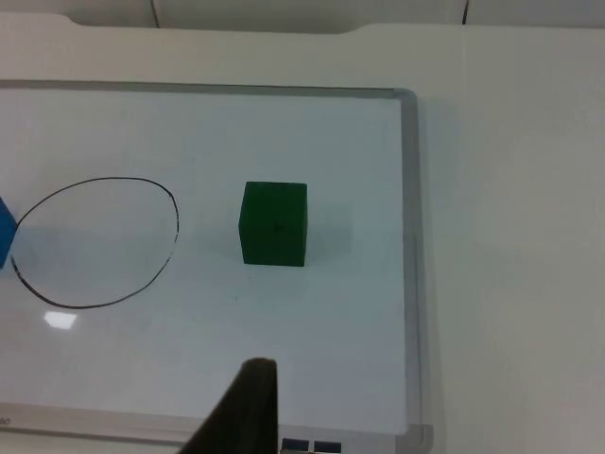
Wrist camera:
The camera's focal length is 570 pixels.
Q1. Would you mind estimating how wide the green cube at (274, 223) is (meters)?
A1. around 0.05 m

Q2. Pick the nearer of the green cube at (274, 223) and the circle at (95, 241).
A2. the green cube

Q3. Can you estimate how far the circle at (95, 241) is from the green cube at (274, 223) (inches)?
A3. around 7 in

